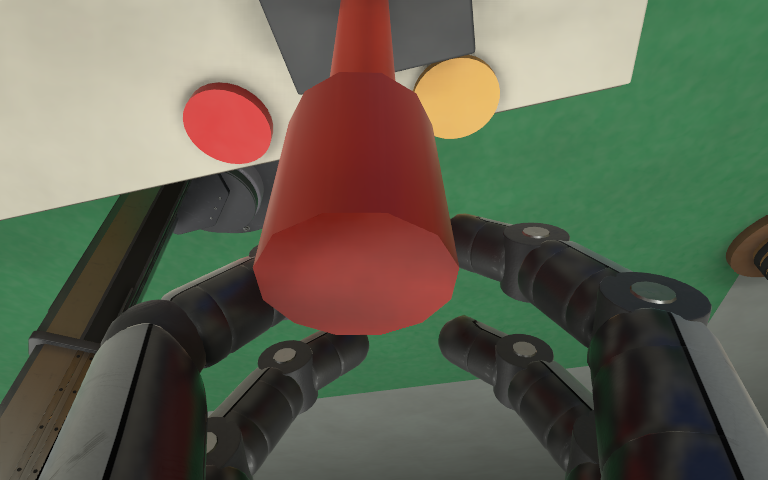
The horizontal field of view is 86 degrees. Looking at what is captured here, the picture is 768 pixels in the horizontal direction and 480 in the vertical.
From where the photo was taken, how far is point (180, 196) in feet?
3.407

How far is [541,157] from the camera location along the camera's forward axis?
136.1cm

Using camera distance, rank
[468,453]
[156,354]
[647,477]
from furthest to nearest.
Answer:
[468,453], [156,354], [647,477]

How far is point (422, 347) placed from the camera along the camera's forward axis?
2281mm

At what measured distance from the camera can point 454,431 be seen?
331.6 cm

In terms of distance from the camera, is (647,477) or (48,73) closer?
(647,477)

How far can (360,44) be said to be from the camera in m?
0.134

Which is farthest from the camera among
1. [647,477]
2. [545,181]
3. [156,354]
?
[545,181]

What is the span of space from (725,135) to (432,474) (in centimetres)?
407.5

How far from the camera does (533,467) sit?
415.4 centimetres

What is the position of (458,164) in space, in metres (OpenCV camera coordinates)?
(0.248, -0.251, 1.374)

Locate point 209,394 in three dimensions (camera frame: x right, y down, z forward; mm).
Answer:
(-1129, 999, 2674)

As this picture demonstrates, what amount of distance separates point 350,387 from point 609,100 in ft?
7.067

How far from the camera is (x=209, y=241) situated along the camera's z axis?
1619 millimetres

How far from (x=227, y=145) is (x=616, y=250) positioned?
178.0 centimetres

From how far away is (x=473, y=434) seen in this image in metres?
3.380

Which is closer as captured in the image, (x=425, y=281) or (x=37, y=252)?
(x=425, y=281)

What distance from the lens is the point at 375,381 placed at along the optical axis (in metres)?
2.587

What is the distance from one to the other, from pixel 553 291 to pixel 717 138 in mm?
1640

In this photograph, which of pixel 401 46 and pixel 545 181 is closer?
pixel 401 46

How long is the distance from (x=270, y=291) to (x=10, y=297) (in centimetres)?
244.1

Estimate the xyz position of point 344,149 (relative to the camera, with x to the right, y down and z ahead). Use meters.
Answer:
(-0.008, -0.017, 0.079)

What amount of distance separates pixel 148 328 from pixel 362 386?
8.941 ft
